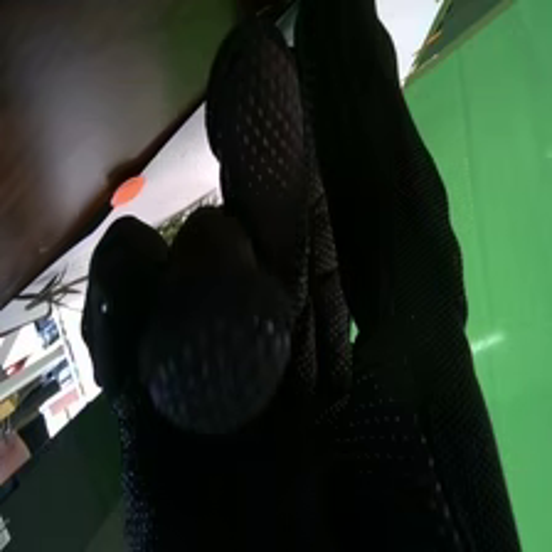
* **distance camera to the spot at (158, 144):** 0.121 meters
* **distance camera to the spot at (181, 107):** 0.107 meters
* **the spot at (158, 144) ↔ the spot at (181, 107) distance:** 0.021 meters
